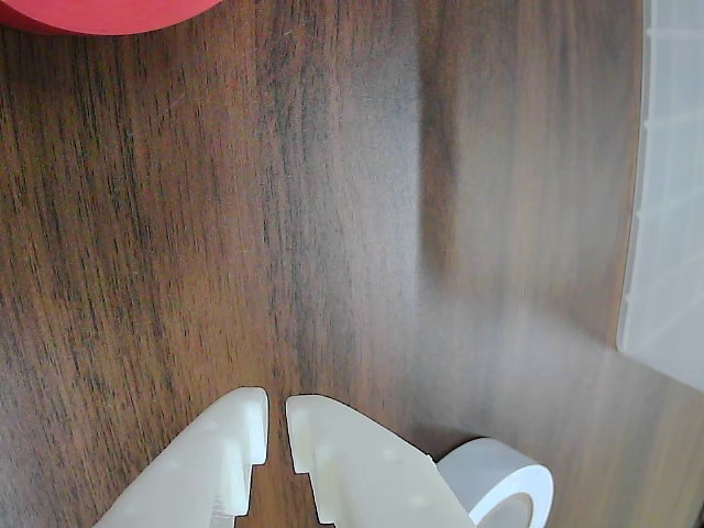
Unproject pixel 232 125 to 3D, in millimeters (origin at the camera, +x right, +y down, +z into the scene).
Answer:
(-52, -64, 126)

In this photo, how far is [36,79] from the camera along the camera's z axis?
0.101 meters

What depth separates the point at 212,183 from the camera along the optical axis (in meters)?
0.127

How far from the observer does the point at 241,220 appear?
13.4cm

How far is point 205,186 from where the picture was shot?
0.414 ft

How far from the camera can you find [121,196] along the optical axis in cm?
11.7

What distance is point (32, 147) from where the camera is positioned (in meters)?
0.104

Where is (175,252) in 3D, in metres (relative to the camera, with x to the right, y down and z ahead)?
(-0.079, -0.005, 0.127)

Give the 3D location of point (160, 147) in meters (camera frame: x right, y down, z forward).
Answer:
(-0.081, -0.051, 0.118)

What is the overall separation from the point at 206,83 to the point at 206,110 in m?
0.012

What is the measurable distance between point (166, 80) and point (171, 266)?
0.265ft

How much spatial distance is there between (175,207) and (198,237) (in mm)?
16

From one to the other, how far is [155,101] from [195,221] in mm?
52

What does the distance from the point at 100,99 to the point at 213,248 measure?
0.240 feet

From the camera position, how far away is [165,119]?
0.117m

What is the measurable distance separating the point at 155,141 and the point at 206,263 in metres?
0.057

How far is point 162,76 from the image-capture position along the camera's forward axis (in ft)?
0.374

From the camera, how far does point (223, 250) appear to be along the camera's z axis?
0.133 meters
